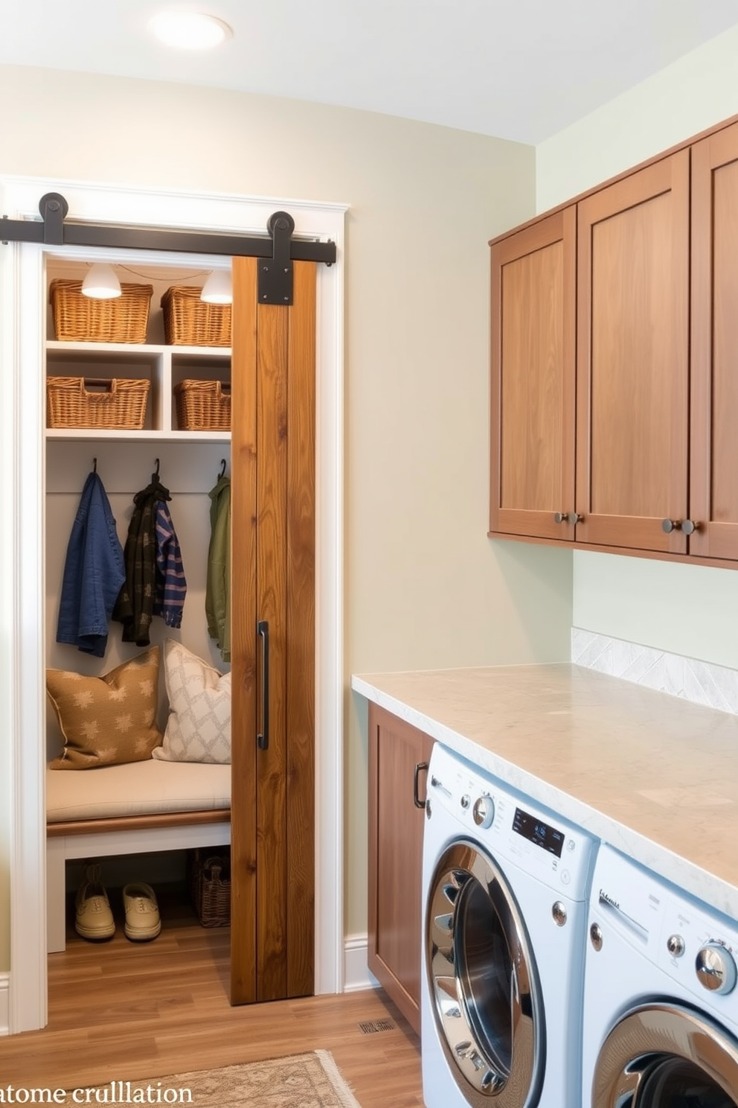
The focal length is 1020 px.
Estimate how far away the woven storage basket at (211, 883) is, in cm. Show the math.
Opposite edges: (208, 848), (210, 928)
True size across the view ≈ 27.4 cm
Apparent size = √((210 − 208)² + (928 − 848)²) = 80 px
Distance from the camera = focal length × true size / apparent size = 1020 × 27.4 / 80 = 349.4 cm
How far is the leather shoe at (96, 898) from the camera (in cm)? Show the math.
Opposite edges: (94, 863), (93, 942)
True size across the view ≈ 26.3 cm
Apparent size = √((94 − 93)² + (942 − 863)²) = 79 px
Distance from the camera = focal length × true size / apparent size = 1020 × 26.3 / 79 = 339.6 cm
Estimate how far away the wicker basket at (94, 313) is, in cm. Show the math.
Opposite edges: (51, 309), (149, 314)
True size across the view ≈ 34.8 cm
Apparent size = √((149 − 51)² + (314 − 309)²) = 98 px
Distance from the camera = focal length × true size / apparent size = 1020 × 34.8 / 98 = 362.2 cm
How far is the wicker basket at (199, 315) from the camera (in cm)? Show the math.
Opposite edges: (162, 316), (231, 316)
True size across the view ≈ 25.5 cm
Apparent size = 231 − 162 = 69 px
Distance from the camera = focal length × true size / apparent size = 1020 × 25.5 / 69 = 377.0 cm
